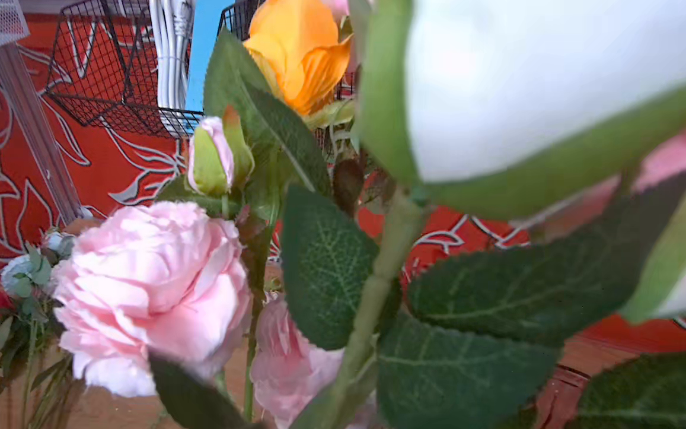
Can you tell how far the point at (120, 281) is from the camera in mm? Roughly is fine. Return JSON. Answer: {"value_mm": 120}
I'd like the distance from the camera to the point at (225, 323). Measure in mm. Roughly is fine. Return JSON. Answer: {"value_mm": 135}
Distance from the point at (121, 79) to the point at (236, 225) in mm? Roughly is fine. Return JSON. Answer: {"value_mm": 564}
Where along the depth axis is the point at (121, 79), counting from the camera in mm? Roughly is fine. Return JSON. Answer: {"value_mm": 609}
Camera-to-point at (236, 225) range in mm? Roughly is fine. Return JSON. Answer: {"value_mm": 182}
